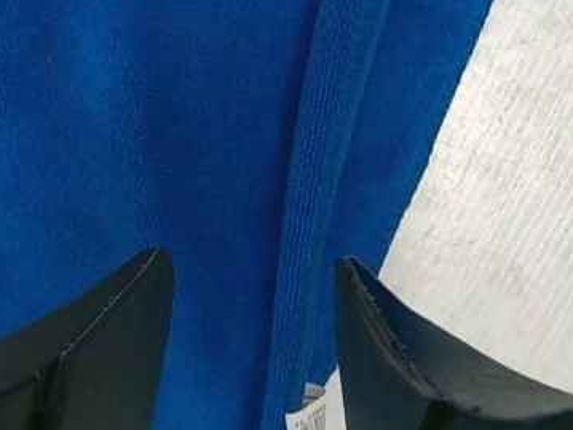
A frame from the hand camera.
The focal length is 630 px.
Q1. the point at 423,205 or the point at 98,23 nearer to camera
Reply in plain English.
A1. It's the point at 98,23.

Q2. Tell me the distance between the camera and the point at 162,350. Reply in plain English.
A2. Around 145 millimeters.

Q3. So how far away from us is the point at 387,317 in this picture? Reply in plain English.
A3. Close to 103 millimeters.

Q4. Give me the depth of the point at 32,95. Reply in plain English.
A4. That's 177 millimeters.

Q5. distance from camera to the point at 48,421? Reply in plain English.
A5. 74 millimeters.

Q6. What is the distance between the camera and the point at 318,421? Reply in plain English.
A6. Looks like 211 millimeters.

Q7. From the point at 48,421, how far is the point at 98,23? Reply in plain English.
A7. That's roughly 132 millimeters.

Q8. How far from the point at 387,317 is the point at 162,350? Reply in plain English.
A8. It's about 63 millimeters.

